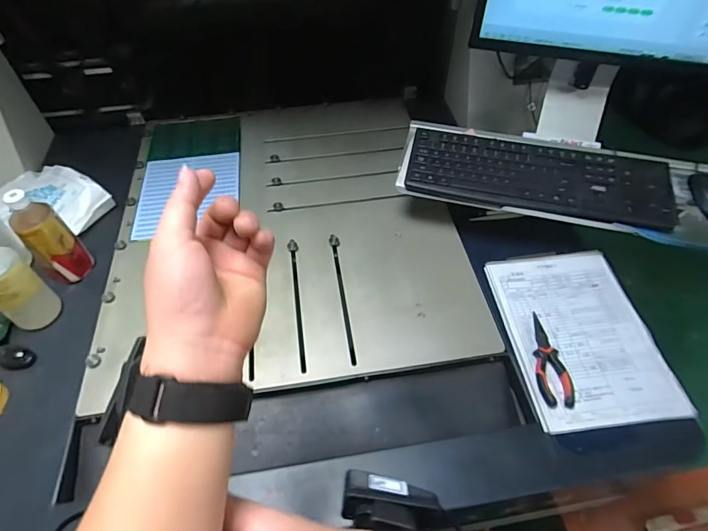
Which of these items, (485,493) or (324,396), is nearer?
(485,493)

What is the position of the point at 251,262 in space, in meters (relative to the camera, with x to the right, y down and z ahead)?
(-0.074, -0.002, 0.316)

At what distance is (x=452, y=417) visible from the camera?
0.67 m

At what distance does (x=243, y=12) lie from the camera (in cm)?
122.8

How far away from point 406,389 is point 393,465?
4.86 inches

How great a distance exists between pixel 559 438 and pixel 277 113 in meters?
0.93

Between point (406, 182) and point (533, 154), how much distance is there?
239 mm

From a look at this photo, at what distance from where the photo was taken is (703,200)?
75.1 centimetres

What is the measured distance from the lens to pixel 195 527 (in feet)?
0.78

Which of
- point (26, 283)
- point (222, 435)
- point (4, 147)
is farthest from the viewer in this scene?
point (4, 147)

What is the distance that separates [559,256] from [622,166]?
0.19 meters

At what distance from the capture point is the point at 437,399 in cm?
67.4

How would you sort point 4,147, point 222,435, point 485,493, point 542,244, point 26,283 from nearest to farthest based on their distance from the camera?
point 222,435 < point 485,493 < point 26,283 < point 542,244 < point 4,147

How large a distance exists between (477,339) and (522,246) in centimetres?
23.2

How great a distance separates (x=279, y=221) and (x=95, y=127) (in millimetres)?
648

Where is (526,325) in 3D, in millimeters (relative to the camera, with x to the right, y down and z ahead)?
(285, 100, 721)

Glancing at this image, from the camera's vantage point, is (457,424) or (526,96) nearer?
(457,424)

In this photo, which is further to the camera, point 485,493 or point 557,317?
point 557,317

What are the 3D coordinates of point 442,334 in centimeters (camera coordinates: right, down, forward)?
(14.5, 11.4, 71.9)

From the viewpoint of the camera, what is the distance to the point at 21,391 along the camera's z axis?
2.308 feet

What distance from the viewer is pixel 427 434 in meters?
0.66

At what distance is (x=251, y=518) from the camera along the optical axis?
11.00 inches

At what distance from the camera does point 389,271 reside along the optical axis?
788 mm
